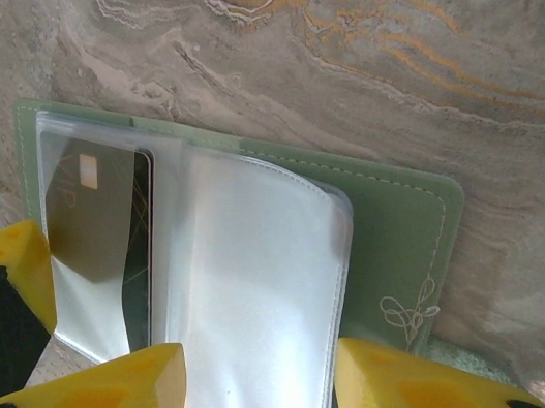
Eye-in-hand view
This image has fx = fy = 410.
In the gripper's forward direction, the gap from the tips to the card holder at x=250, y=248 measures 3.0 cm.
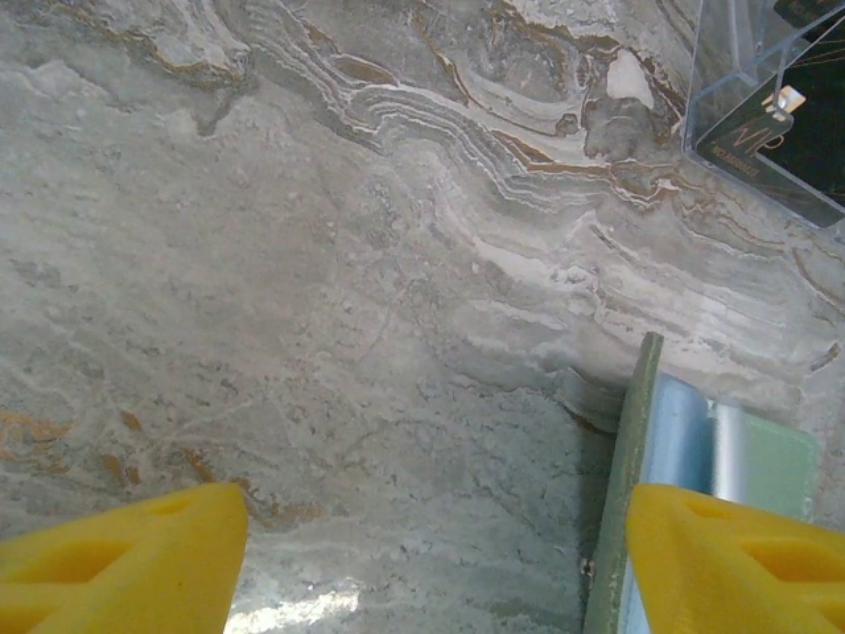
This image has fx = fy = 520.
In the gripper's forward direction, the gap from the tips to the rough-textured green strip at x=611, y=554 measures 3.6 cm.
